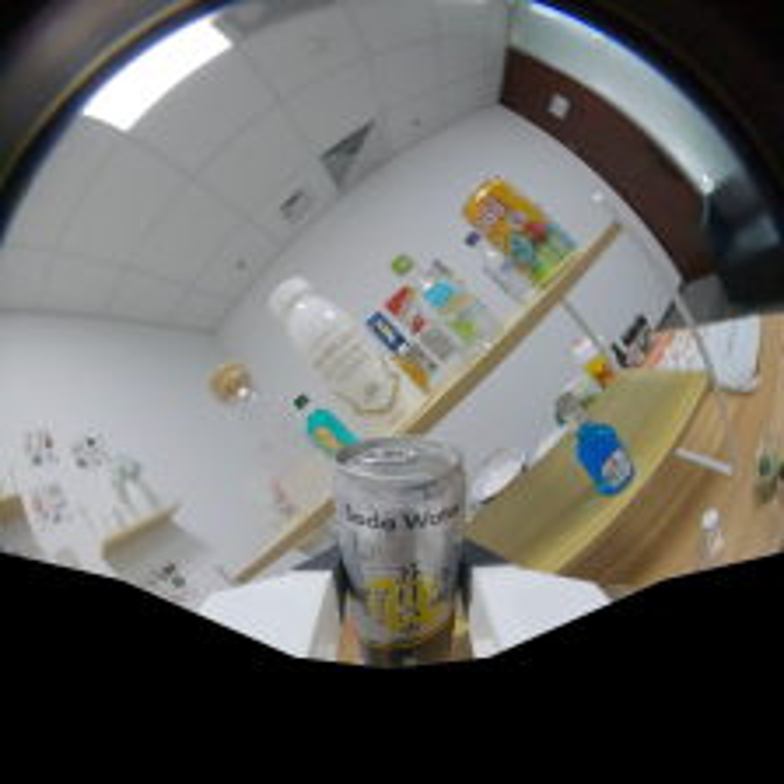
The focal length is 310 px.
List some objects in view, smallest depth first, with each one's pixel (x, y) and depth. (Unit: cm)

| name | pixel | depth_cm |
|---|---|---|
| yellow can | [498, 211] | 19.4 |
| blue liquid bottle | [603, 456] | 19.4 |
| clear plastic bottle | [470, 327] | 20.6 |
| white bottle | [358, 372] | 21.2 |
| clear plastic bottle | [271, 439] | 23.2 |
| clear plastic bottle | [498, 267] | 29.4 |
| teal liquid bottle | [327, 432] | 33.5 |
| clear plastic bottle | [586, 390] | 57.1 |
| yellow bottle | [586, 355] | 58.5 |

